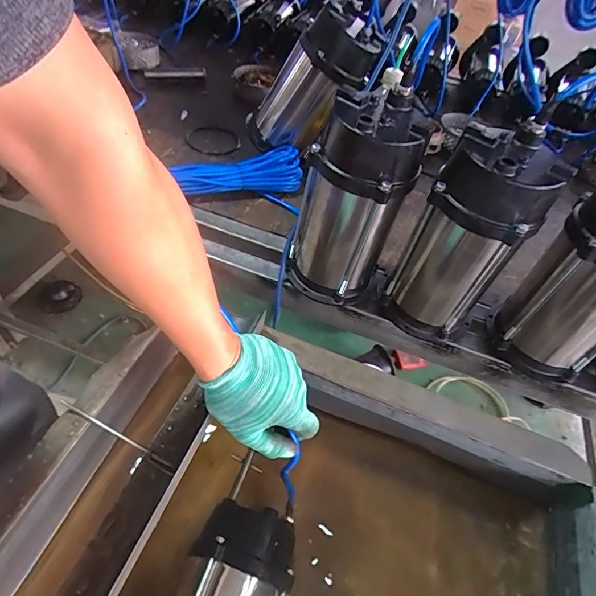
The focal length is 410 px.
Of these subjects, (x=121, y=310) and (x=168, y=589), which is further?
(x=121, y=310)

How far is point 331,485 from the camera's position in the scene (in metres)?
0.56

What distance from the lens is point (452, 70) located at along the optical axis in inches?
45.74

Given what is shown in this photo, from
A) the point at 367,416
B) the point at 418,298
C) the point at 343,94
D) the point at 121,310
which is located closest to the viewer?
the point at 343,94

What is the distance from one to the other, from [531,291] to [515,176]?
0.660 feet

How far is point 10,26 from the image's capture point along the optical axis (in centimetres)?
19.0

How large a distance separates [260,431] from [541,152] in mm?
410

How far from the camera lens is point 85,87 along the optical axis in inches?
8.69

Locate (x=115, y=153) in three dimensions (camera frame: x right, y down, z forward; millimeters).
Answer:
(-107, -85, 239)

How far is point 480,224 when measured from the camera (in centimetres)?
41.5

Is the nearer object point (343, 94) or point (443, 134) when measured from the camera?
point (343, 94)

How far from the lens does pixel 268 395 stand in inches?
15.81

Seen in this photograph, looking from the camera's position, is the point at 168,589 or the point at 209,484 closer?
the point at 168,589

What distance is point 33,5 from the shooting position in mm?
194

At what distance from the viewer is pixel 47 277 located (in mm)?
1478

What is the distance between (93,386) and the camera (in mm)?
460

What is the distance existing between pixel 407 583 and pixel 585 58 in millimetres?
1200

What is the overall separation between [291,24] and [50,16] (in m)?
1.11

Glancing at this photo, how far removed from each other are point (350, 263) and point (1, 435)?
0.49 m

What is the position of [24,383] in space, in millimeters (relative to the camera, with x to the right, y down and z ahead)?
(-370, 116, 550)

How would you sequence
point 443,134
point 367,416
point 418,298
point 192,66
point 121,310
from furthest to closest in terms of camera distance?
1. point 121,310
2. point 192,66
3. point 443,134
4. point 418,298
5. point 367,416

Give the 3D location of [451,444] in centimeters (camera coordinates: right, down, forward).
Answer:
(19.1, 18.2, 50.7)

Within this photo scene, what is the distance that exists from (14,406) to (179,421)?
0.826 ft
